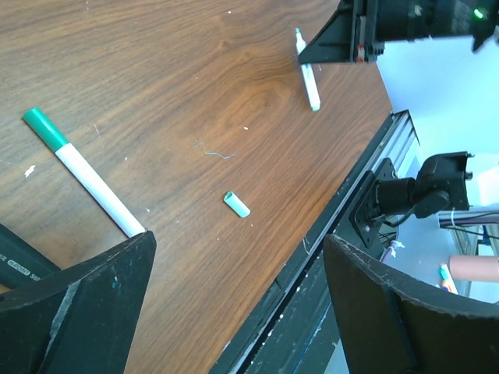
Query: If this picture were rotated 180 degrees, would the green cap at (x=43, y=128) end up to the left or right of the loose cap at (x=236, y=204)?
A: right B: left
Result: A
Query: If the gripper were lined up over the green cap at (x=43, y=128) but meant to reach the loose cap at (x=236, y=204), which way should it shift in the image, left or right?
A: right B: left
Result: A
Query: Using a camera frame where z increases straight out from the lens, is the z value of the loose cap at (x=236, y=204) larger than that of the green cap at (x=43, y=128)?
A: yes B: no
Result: A
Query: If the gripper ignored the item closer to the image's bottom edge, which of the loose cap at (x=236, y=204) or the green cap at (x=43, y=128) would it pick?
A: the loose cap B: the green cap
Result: B
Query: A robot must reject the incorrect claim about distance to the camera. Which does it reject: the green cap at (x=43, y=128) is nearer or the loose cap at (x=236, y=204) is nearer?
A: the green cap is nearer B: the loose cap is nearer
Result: B
